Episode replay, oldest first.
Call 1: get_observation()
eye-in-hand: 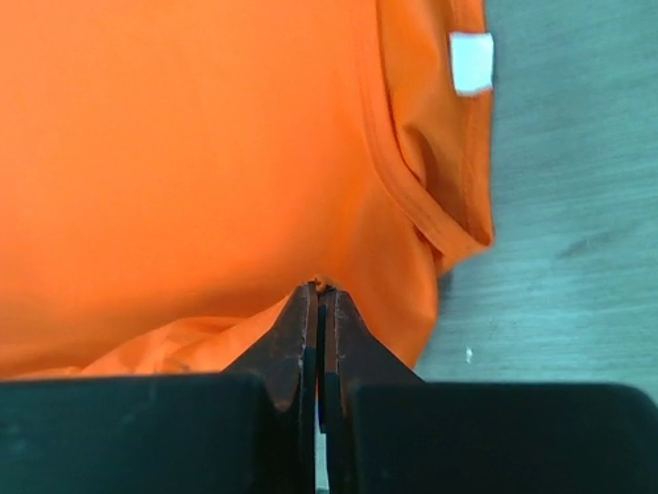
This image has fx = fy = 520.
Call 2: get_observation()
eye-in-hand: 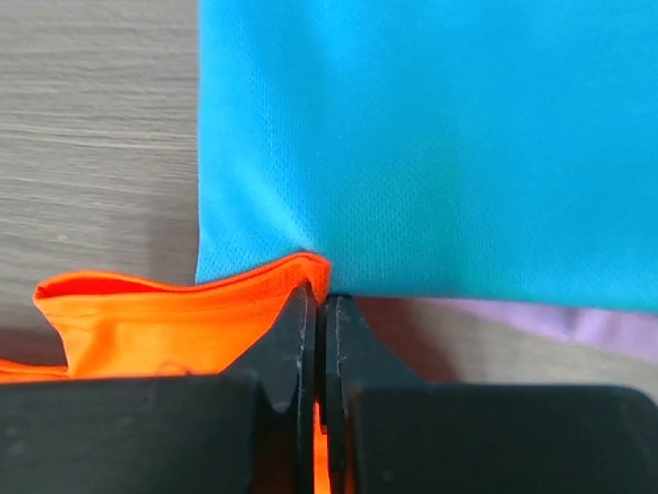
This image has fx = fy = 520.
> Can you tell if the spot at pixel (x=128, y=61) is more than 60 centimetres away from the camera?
No.
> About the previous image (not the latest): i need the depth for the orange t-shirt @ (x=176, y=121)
29.5 centimetres.
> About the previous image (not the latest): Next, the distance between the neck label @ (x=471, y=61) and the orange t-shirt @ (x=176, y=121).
16.7 centimetres.
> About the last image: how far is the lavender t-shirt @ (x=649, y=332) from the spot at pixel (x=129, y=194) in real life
25.4 centimetres.
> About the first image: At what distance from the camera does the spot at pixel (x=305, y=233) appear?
28.4 centimetres.
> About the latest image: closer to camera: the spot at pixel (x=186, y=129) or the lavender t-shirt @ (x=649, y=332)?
The lavender t-shirt @ (x=649, y=332).
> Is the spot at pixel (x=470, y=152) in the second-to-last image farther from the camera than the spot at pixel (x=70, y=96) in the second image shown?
No.
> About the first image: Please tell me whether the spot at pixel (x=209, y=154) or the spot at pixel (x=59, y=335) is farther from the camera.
The spot at pixel (x=59, y=335).
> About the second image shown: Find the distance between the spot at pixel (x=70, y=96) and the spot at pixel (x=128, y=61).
4.1 centimetres.
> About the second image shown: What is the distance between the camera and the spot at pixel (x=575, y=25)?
18.3 centimetres.
